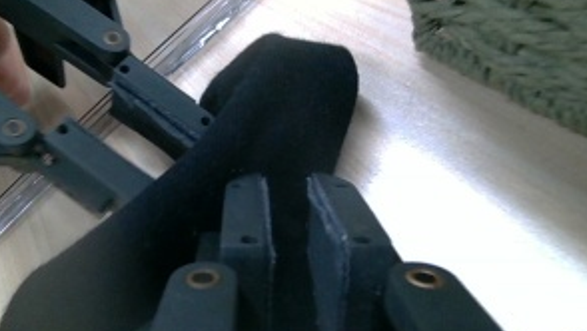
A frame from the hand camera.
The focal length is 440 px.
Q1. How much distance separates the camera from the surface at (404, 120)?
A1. Roughly 5.1 in from the viewpoint.

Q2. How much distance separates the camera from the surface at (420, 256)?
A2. Roughly 4.3 in from the viewpoint.

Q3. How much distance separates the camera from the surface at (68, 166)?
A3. Roughly 4.1 in from the viewpoint.

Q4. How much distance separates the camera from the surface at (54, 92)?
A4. Roughly 8.3 in from the viewpoint.

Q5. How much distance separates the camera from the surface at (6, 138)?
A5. Roughly 3.9 in from the viewpoint.

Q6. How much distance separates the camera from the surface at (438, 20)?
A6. Roughly 4.8 in from the viewpoint.

